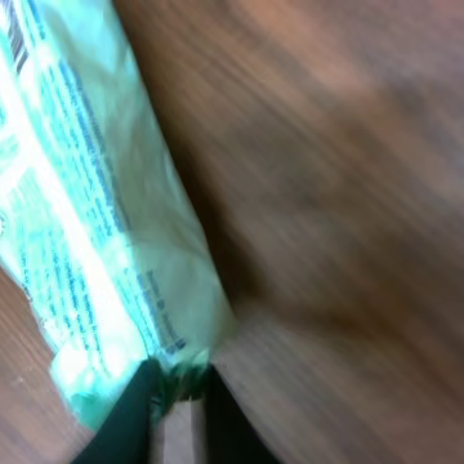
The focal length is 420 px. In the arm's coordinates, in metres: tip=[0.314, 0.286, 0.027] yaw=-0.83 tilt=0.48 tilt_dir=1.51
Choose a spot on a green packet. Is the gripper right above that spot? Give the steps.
Green packet: pixel (87, 218)
Going straight down, the gripper lands at: (180, 383)
Gap right in the picture ≈ -0.019 m
Gap up in the picture ≈ 0.037 m
Picture right, in the arm's axes = (cos(yaw), sin(yaw)) = (cos(-0.83), sin(-0.83)) = (0.675, -0.738)
Picture up, in the arm's axes = (-sin(yaw), cos(yaw)) = (0.738, 0.675)
Move = gap right · picture right + gap up · picture up = -0.019 · (0.675, -0.738) + 0.037 · (0.738, 0.675) = (0.014, 0.039) m
Goal = tip + move = (0.314, 0.286) + (0.014, 0.039) = (0.328, 0.325) m
Distance to move = √(0.014² + 0.039²) = 0.041 m
Lined up (within 0.02 m)? 0.041 ≥ 0.02, so no
